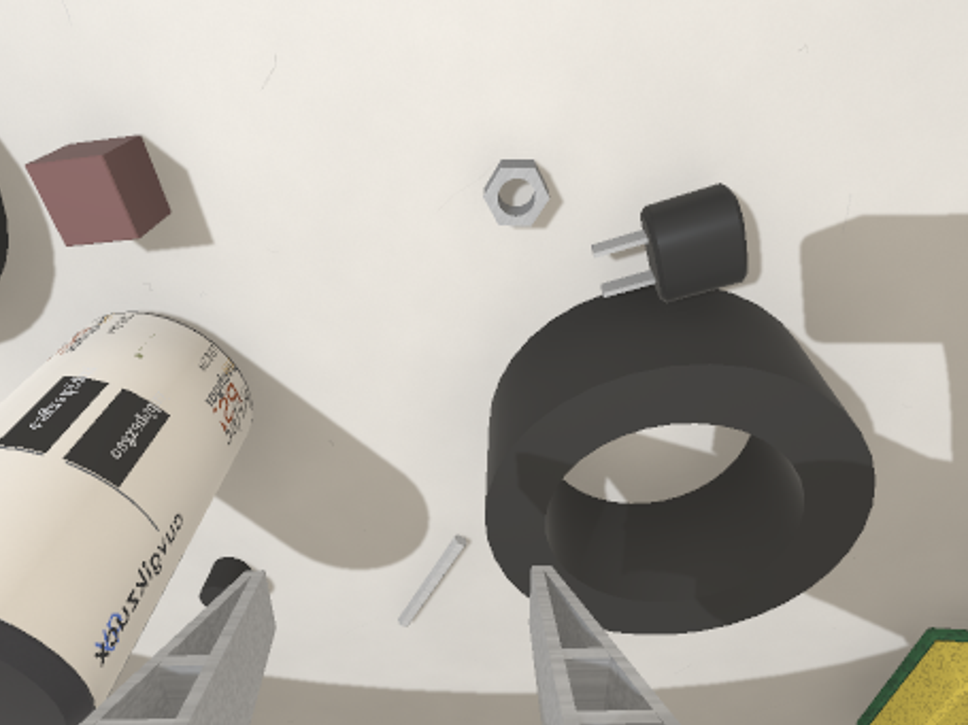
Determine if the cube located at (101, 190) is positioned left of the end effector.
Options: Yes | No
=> Yes
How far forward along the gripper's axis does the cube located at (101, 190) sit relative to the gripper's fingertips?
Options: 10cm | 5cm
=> 10cm
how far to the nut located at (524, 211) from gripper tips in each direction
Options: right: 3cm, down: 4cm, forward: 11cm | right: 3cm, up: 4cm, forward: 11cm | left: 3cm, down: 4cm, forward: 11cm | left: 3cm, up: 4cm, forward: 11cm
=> right: 3cm, up: 4cm, forward: 11cm
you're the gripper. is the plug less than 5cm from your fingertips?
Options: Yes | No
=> No
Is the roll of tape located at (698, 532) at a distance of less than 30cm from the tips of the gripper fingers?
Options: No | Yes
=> Yes
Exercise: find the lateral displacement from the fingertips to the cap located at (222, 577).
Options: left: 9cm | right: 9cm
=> left: 9cm
